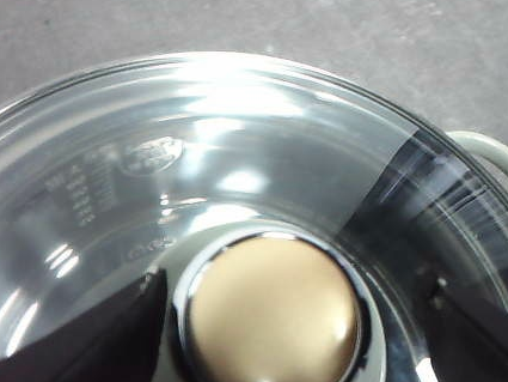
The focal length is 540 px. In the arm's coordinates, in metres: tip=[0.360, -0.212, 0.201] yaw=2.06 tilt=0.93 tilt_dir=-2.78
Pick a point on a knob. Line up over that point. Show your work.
Knob: pixel (273, 323)
Where the gripper would land: (292, 284)
Gap right in the picture ~ -0.005 m
Gap up in the picture ~ -0.012 m
Picture right, in the arm's axes = (cos(yaw), sin(yaw)) = (cos(2.06), sin(2.06)) = (-0.470, 0.883)
Picture up, in the arm's axes = (-sin(yaw), cos(yaw)) = (-0.883, -0.470)
Move = gap right * picture right + gap up * picture up = -0.005 * (-0.470, 0.883) + (-0.012) * (-0.883, -0.470) = (0.013, 0.001) m
Target = tip + move = (0.360, -0.212) + (0.013, 0.001) = (0.373, -0.211) m
Distance to move = sqrt(0.013**2 + 0.001**2) = 0.013 m
Lined up before the move (within 0.02 m)? 0.013 < 0.02, so yes
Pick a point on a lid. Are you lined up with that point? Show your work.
Lid: pixel (140, 175)
Where the gripper would land: (292, 284)
Gap right in the picture ~ -0.051 m
Gap up in the picture ~ 0.072 m
Picture right, in the arm's axes = (cos(yaw), sin(yaw)) = (cos(2.06), sin(2.06)) = (-0.470, 0.883)
Picture up, in the arm's axes = (-sin(yaw), cos(yaw)) = (-0.883, -0.470)
Move = gap right * picture right + gap up * picture up = -0.051 * (-0.470, 0.883) + 0.072 * (-0.883, -0.470) = (-0.040, -0.079) m
Target = tip + move = (0.360, -0.212) + (-0.040, -0.079) = (0.320, -0.291) m
Distance to move = sqrt((-0.040)**2 + (-0.079)**2) = 0.089 m
Lined up (within 0.02 m)? 0.089 >= 0.02, so no
